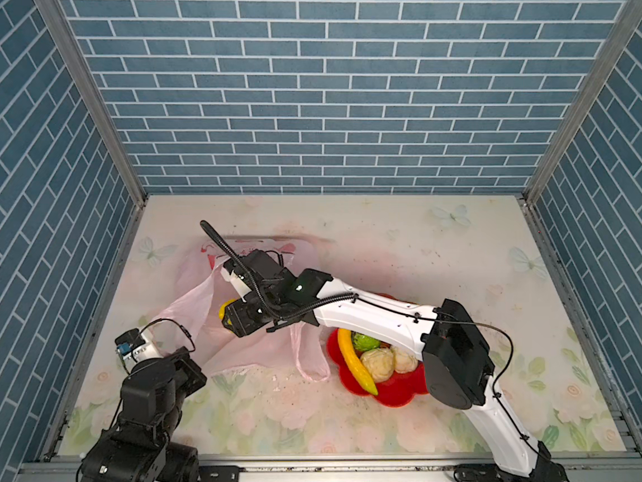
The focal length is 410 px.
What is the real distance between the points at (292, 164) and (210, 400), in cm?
65.0
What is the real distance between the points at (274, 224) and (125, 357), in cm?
59.2
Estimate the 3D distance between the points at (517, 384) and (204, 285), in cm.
68.8
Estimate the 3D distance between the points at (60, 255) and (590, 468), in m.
1.160
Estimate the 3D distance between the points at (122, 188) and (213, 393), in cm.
67.0
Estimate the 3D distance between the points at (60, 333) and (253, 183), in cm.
62.2
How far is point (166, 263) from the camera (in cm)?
108.0
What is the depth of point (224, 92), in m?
1.010
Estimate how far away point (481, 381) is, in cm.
57.2
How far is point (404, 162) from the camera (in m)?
1.180
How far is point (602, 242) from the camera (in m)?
0.971
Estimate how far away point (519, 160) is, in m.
1.180
